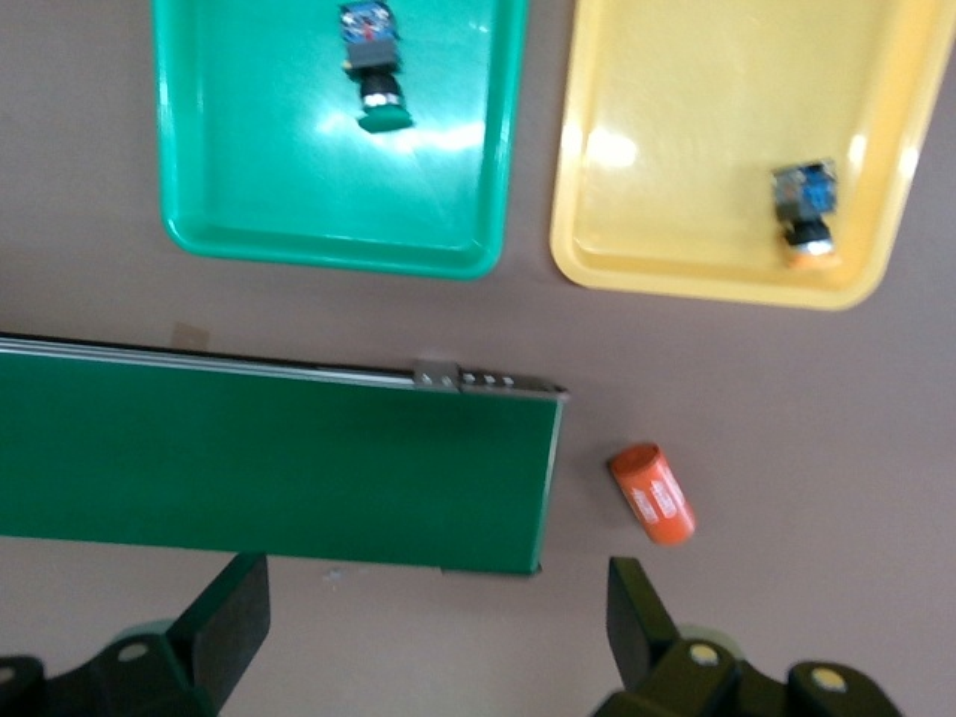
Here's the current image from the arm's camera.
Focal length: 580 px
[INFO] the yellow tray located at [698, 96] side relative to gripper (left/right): Right.
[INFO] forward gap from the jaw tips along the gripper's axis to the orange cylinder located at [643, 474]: 31cm.
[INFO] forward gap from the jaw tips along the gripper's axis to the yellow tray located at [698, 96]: 30cm.
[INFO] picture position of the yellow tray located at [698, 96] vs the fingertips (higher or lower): Higher.
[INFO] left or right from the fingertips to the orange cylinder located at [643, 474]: Right.
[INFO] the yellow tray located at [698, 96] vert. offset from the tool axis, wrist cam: 23cm up.
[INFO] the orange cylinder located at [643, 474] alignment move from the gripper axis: 15cm right, 7cm down.
